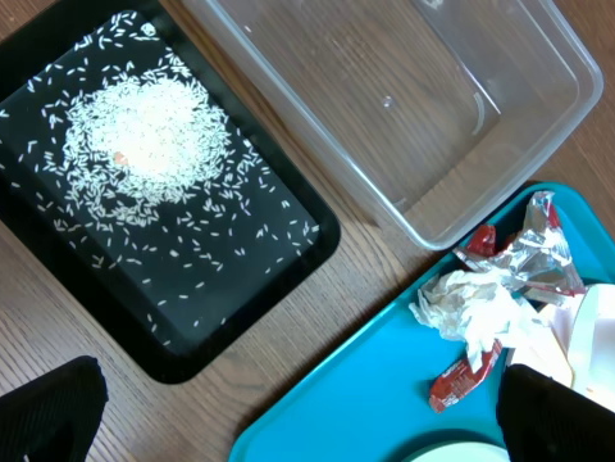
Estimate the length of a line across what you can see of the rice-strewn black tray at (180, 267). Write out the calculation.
Real size ≈ 20.0 cm
Edge pixels: (38, 256), (229, 89)
Apparent size = sqrt((229 - 38)^2 + (256 - 89)^2) = 254 px
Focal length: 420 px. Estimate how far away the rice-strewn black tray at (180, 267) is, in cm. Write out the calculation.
Distance from the camera = focal length * real size / apparent size = 420 * 20.0 / 254 = 33.1 cm
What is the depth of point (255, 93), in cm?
35.8
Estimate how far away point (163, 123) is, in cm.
34.3
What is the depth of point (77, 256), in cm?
33.5
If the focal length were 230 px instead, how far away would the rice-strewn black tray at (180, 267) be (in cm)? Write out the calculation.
Distance from the camera = focal length * real size / apparent size = 230 * 20.0 / 254 = 18.1 cm
